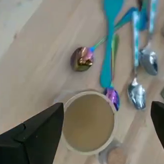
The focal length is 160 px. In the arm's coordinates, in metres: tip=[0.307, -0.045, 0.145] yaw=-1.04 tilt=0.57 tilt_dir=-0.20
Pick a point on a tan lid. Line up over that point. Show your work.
Tan lid: at (89, 121)
Spot straight below the gripper: (87, 103)
Gap right in the image ≈ 0.002 m
Gap up in the image ≈ -0.017 m
Image right, in the arm's axes = (cos(yaw), sin(yaw)) = (cos(-1.04), sin(-1.04)) = (0.506, -0.862)
Image up, in the arm's axes = (-sin(yaw), cos(yaw)) = (0.862, 0.506)
Move = gap right * image right + gap up * image up = 0.002 * (0.506, -0.862) + (-0.017) * (0.862, 0.506) = (-0.014, -0.010) m
New position = tip + move = (0.307, -0.045) + (-0.014, -0.010) = (0.293, -0.055) m
Distance to move = sqrt((-0.014)^2 + (-0.010)^2) = 0.017 m
Lined up before moving (within 0.02 m)? 0.017 < 0.02, so yes
